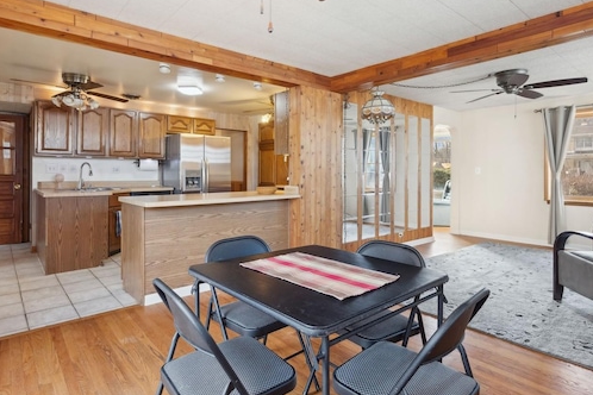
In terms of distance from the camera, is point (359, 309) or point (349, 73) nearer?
point (359, 309)

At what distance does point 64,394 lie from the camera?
75.2 inches

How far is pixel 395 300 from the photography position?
1450 mm

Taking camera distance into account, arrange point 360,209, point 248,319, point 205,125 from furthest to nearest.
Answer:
point 205,125 > point 360,209 > point 248,319

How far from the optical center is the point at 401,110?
571 centimetres

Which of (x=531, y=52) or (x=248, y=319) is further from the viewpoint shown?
(x=531, y=52)

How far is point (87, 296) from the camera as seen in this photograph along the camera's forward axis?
11.1ft

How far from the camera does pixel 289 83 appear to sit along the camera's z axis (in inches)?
160

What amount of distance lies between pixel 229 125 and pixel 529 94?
5029 mm

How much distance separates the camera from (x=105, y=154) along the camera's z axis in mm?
5346

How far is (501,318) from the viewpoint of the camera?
9.98 feet

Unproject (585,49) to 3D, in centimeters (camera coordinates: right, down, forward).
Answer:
(292, -151, 354)

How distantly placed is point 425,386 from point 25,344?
8.63 feet

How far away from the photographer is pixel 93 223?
439cm

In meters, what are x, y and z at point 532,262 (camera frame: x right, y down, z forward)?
(3.22, 0.87, 4.92)

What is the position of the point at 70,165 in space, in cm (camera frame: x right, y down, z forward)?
(-362, -52, 539)

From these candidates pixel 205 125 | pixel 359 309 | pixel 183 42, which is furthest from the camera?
pixel 205 125

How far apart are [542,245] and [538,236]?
177mm

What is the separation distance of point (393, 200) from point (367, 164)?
0.87 m

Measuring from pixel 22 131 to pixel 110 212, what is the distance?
2393 millimetres

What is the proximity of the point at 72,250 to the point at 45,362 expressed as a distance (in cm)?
233

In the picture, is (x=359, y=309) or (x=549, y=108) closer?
(x=359, y=309)

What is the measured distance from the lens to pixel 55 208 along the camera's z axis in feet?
13.4
